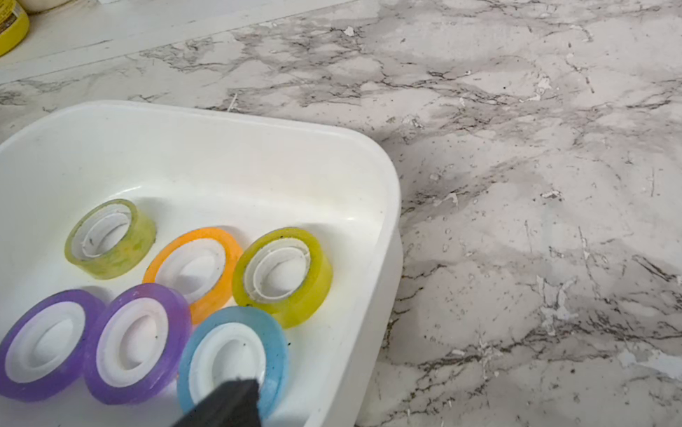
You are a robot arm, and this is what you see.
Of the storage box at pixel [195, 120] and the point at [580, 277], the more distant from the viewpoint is the storage box at pixel [195, 120].
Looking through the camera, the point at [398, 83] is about 34.8 cm away.
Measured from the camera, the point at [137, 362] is 29.6 cm away.
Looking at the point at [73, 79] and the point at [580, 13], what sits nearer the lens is the point at [580, 13].
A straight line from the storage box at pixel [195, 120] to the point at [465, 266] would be 17.2 cm long.
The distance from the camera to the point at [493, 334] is 23.4 cm.
